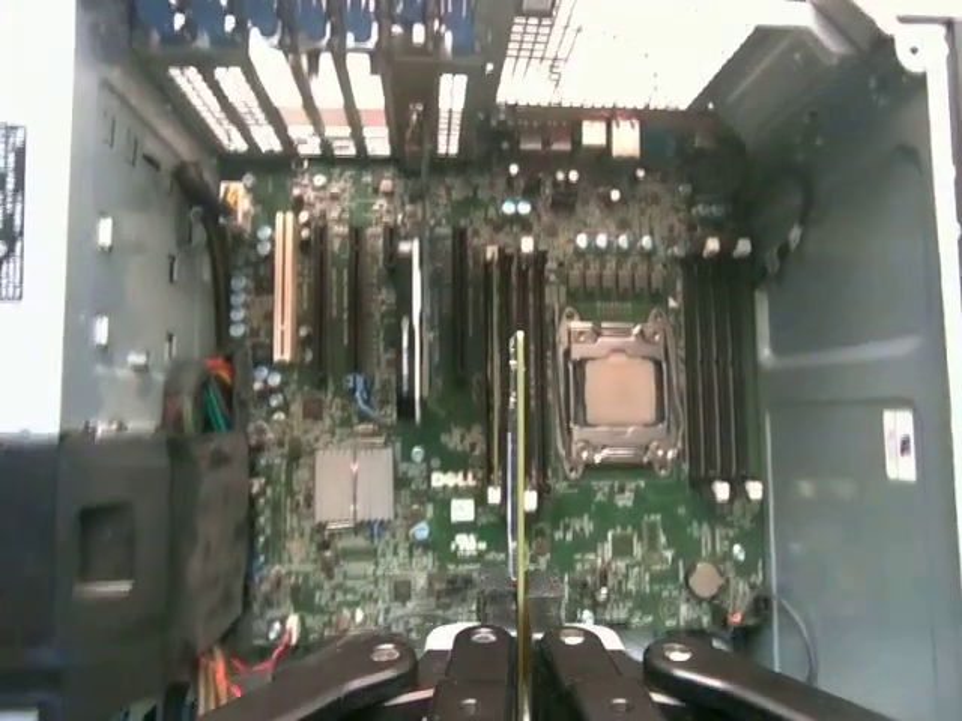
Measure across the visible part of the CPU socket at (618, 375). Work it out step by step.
Physical size ≈ 8.5 cm
Edge pixels: (617, 323), (621, 464)
Apparent size = √((621 - 617)² + (464 - 323)²) = 141 px
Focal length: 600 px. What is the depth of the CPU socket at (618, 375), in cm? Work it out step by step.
Depth = focal length × physical size / apparent size = 600 × 8.5 / 141 = 36.2 cm
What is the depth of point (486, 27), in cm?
25.5
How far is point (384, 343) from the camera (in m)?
0.35
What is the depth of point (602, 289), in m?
0.37
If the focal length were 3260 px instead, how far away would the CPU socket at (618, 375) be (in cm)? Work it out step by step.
Depth = focal length × physical size / apparent size = 3260 × 8.5 / 141 = 196.5 cm
